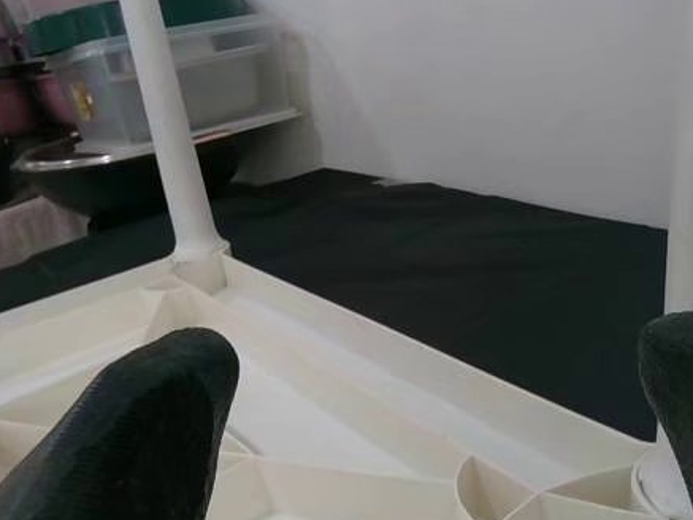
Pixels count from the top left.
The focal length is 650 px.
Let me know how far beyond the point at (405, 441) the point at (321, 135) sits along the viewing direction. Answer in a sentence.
Along the optical axis, the point at (321, 135) is offset behind the point at (405, 441) by 0.679 metres.

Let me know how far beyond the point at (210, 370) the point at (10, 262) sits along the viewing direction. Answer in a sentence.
Along the optical axis, the point at (10, 262) is offset behind the point at (210, 370) by 1.016 metres.

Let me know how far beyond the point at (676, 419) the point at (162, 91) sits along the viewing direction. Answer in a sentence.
Along the optical axis, the point at (162, 91) is offset behind the point at (676, 419) by 0.495 metres.

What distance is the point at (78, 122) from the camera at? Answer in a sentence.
The distance between the lens and the point at (78, 122) is 1.013 metres.

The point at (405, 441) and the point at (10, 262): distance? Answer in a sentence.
As the crow flies, the point at (405, 441) to the point at (10, 262) is 0.974 metres.

